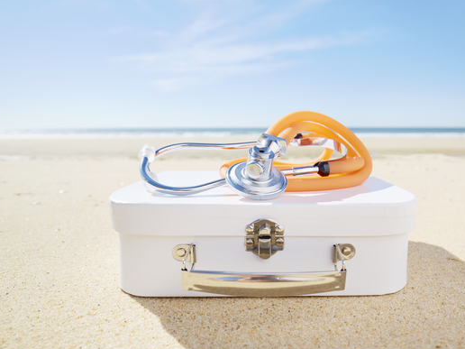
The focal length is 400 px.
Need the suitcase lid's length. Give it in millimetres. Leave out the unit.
223
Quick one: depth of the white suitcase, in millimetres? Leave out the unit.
292
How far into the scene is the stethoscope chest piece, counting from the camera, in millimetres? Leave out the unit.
303
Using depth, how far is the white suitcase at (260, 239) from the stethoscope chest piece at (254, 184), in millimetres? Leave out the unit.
41
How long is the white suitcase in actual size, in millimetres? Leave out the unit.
214
